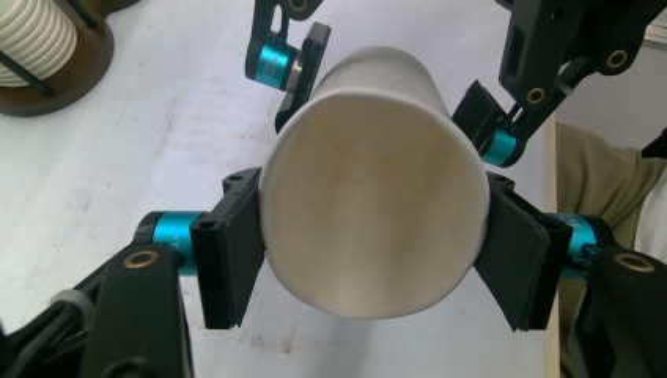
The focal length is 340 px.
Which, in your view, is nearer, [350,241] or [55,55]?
[350,241]

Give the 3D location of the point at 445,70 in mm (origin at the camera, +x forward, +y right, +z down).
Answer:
(255, 84, -89)

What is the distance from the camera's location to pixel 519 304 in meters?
0.074

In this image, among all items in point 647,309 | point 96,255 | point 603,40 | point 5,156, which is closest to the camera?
point 647,309

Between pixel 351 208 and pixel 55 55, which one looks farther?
pixel 55 55

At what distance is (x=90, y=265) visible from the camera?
213 mm

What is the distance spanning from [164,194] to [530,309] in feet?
0.724

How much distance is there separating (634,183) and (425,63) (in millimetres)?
220

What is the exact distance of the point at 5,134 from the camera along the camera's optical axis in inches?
9.74

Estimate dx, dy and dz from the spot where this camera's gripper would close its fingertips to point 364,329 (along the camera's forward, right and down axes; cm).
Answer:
(8.1, 0.8, 7.3)

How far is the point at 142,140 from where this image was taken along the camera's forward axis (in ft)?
0.795

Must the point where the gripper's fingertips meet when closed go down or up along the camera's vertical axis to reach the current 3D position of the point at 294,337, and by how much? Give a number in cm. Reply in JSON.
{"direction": "down", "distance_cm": 7.8}

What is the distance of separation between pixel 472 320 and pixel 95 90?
309 mm

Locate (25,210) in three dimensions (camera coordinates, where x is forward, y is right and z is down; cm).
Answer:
(22.7, -20.6, 1.4)

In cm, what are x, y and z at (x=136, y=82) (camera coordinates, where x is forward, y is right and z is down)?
(26.0, -15.2, -8.1)

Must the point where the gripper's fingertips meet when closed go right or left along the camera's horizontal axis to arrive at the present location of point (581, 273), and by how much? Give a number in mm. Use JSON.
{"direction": "right", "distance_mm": 41}

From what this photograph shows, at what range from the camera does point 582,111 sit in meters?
0.859

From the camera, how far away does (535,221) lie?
0.071 metres

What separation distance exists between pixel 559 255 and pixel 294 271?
0.061 meters

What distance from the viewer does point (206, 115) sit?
9.75 inches

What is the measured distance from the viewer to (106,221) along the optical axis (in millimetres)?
222

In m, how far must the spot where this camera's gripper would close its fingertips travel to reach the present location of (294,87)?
0.048

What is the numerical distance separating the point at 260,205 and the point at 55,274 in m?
0.203

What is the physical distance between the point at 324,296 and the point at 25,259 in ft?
0.752

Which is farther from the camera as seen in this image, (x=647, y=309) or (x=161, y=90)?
(x=161, y=90)

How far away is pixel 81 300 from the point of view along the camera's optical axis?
0.064 meters

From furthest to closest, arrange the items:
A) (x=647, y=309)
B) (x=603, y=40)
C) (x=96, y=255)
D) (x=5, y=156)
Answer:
(x=5, y=156)
(x=96, y=255)
(x=603, y=40)
(x=647, y=309)
